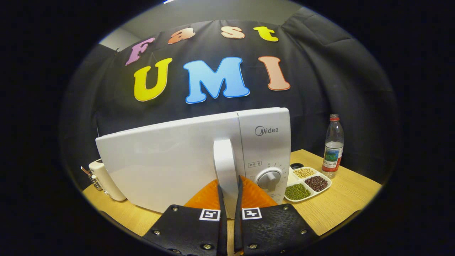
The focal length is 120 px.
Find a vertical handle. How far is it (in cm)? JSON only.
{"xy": [224, 160], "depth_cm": 10.8}
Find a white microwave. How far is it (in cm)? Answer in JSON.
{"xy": [170, 163], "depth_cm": 12.4}
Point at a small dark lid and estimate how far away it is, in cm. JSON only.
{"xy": [296, 165], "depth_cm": 34.7}
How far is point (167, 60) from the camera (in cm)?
53.3
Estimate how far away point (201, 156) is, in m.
0.125
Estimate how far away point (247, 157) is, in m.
0.128
